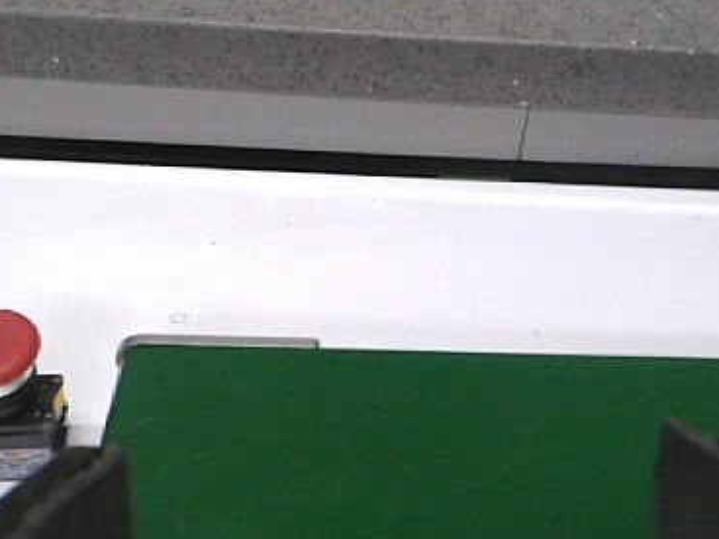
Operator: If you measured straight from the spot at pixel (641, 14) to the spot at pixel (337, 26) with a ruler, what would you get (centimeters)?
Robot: 16.5
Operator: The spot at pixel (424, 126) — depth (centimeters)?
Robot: 54.6
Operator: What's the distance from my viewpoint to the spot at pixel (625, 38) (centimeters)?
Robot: 50.2
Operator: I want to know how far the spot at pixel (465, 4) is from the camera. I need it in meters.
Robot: 0.520
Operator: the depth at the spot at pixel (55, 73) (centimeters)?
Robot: 52.8
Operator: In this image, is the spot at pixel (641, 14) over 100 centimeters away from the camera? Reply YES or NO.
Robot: NO
